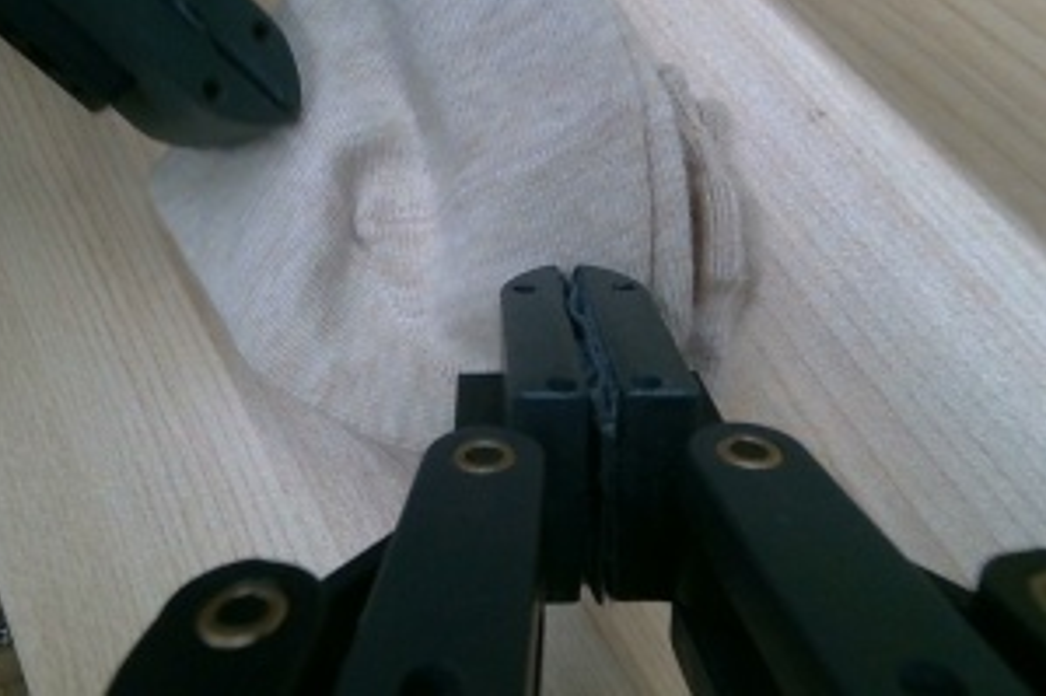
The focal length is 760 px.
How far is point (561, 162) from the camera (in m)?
0.098
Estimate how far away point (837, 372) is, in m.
0.114
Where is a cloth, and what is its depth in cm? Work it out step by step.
Position in the image: (495, 152)
Endpoints: (248, 363), (646, 60)
Apparent span = √((646 − 248)² + (363 − 60)²) = 500 px
Physical span ≈ 7.0 cm
Distance from the camera = focal length × physical span / apparent span = 760 × 7.0 / 500 = 10.6 cm
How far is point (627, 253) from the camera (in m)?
0.097
